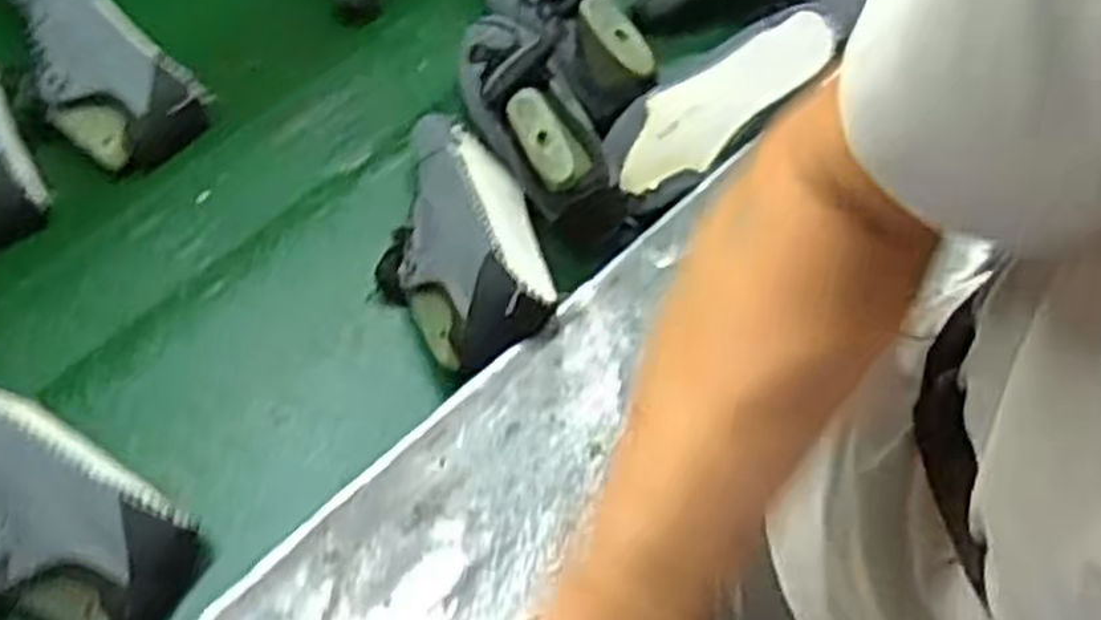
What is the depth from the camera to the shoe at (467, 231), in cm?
90.6
